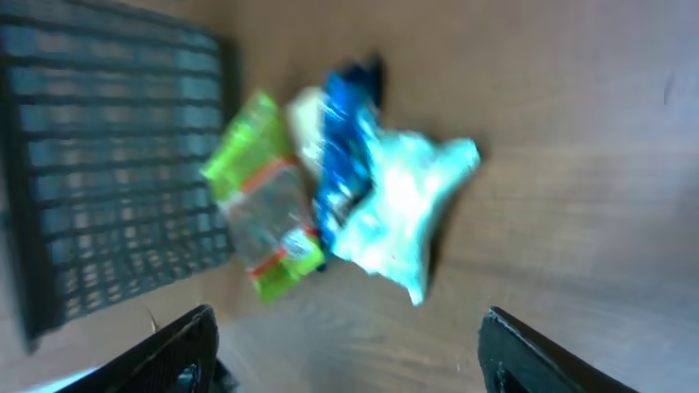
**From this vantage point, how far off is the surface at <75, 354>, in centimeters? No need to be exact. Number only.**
74

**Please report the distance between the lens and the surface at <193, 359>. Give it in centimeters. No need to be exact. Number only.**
8

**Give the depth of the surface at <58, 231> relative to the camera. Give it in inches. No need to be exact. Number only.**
15

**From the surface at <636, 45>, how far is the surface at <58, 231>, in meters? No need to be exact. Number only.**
0.52

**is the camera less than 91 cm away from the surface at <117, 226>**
Yes

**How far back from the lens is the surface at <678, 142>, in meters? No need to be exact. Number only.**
0.16

